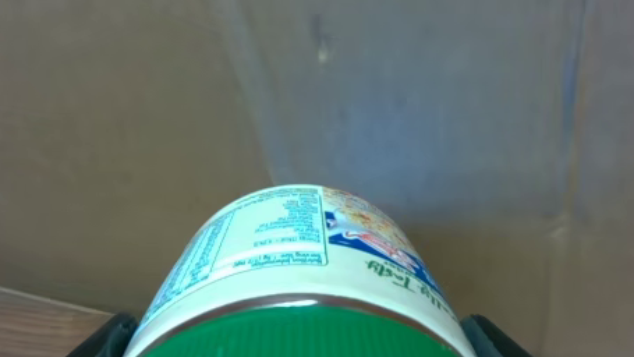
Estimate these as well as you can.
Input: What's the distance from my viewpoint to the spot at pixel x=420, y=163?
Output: 0.215 m.
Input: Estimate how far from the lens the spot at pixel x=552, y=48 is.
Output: 0.166 m.
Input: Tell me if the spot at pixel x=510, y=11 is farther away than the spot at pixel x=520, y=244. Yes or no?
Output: No.
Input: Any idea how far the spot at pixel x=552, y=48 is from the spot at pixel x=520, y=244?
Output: 0.106 m.
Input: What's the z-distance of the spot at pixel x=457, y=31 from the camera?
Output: 0.172 m.
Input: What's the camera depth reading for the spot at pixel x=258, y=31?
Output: 0.194 m.
